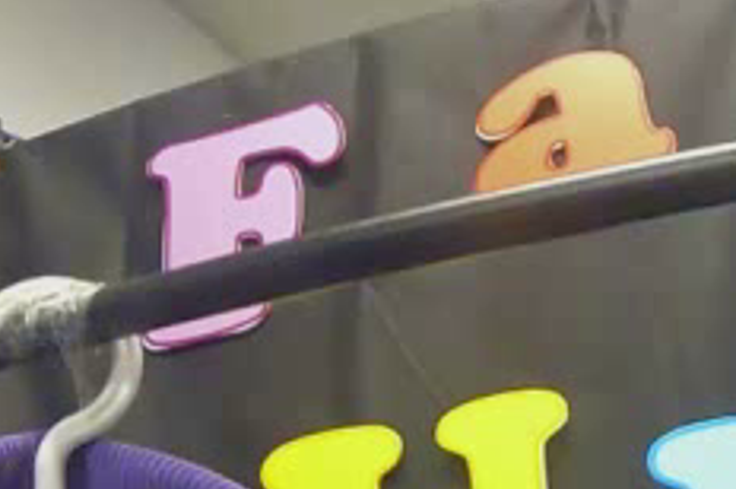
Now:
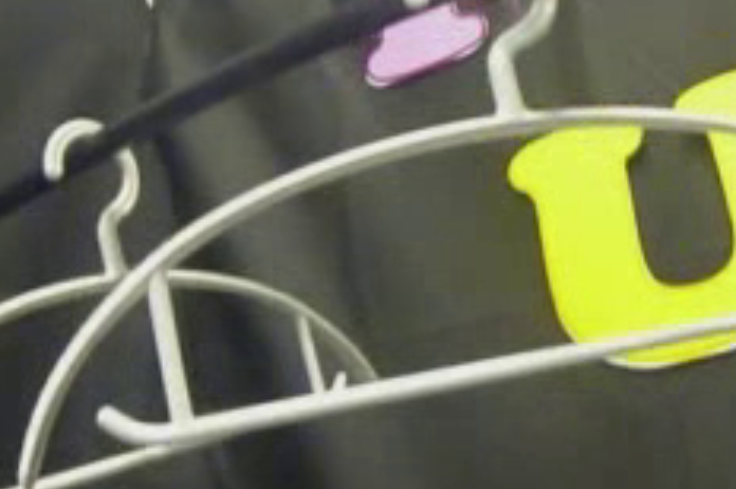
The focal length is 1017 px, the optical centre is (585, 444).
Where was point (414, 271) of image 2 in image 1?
out of view
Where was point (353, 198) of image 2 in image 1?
hidden
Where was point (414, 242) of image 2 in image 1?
out of view
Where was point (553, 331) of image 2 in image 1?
out of view
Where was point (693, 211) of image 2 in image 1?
out of view
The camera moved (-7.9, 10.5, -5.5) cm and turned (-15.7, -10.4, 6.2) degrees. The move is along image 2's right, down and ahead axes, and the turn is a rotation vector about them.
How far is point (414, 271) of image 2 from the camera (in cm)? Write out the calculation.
Same point in image 1: out of view, so can't triangulate
Depth ≈ 107.8 cm
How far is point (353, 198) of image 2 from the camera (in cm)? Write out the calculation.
Same point in image 1: hidden, so can't triangulate
Depth ≈ 112.0 cm
